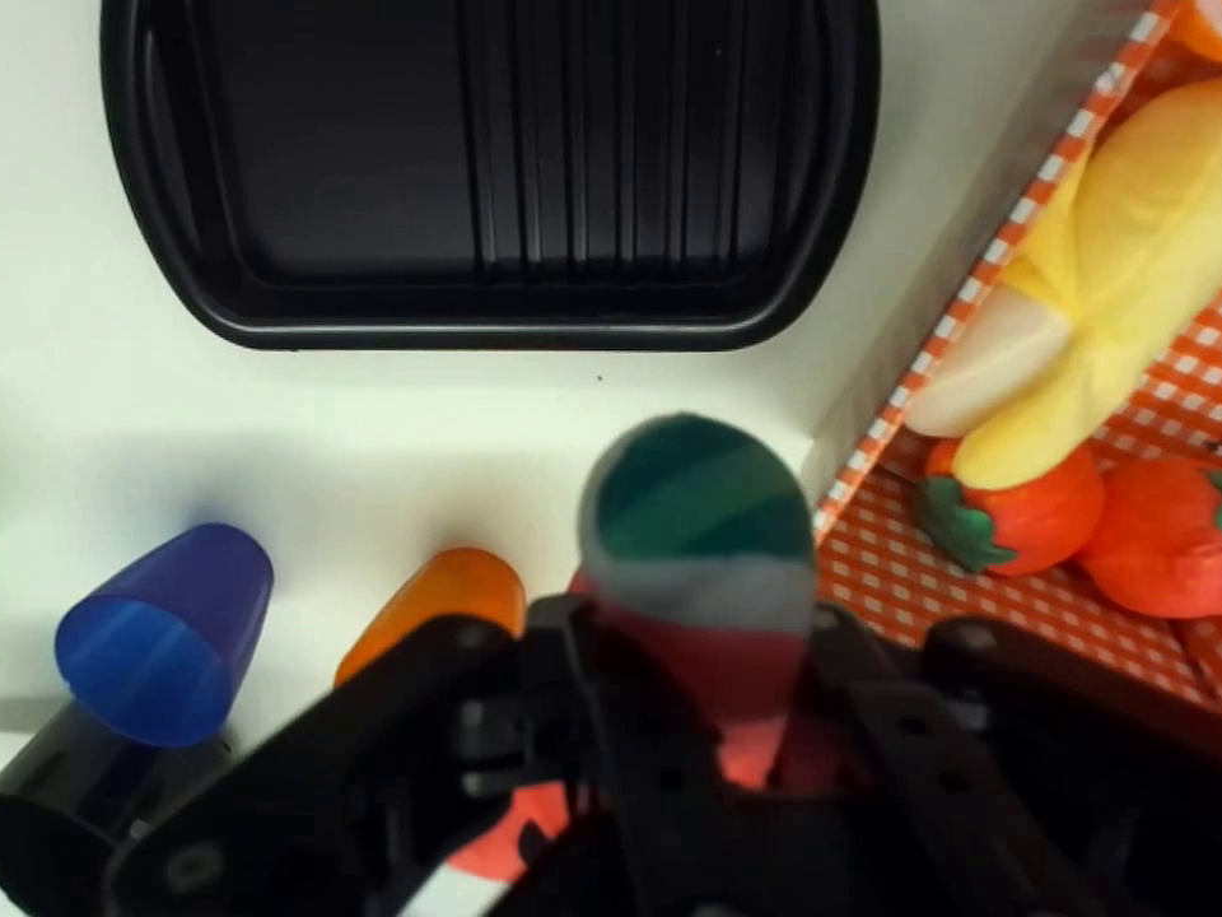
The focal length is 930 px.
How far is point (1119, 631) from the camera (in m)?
0.321
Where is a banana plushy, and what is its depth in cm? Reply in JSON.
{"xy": [1166, 218], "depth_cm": 25.3}
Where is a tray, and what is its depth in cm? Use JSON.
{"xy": [350, 154], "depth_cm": 34.9}
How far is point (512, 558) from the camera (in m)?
0.421
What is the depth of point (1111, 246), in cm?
25.9
